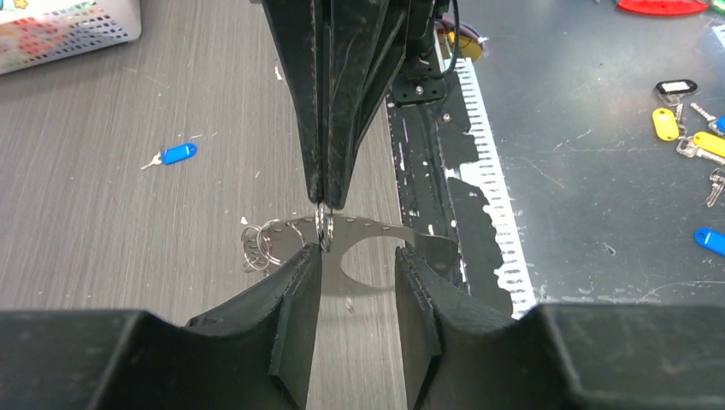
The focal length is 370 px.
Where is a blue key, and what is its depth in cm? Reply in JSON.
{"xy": [179, 153], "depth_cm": 49.7}
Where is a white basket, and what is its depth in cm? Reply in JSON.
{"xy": [51, 30], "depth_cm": 52.3}
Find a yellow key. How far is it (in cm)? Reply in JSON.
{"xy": [663, 117], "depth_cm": 45.6}
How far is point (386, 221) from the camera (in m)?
0.438
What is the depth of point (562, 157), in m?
0.451
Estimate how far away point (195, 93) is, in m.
0.541
